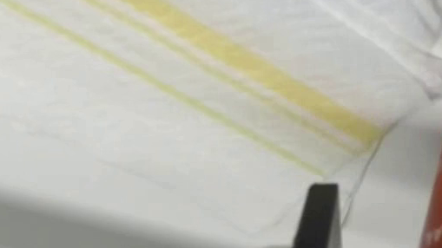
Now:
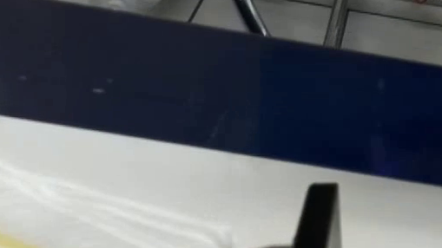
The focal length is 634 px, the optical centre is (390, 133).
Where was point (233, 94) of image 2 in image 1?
out of view
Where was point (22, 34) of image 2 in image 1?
out of view
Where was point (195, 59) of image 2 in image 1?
out of view
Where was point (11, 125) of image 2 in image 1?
out of view
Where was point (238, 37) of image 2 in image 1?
out of view
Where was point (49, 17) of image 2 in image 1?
out of view
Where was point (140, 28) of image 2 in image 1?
out of view
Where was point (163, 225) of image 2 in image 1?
out of view
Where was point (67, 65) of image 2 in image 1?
out of view
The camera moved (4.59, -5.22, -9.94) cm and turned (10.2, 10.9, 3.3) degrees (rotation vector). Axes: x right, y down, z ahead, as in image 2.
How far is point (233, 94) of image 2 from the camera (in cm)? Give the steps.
In image 1: out of view, so can't triangulate
Estimated depth ≈ 24.6 cm
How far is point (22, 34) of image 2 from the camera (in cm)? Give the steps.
In image 1: out of view, so can't triangulate
Estimated depth ≈ 25.2 cm
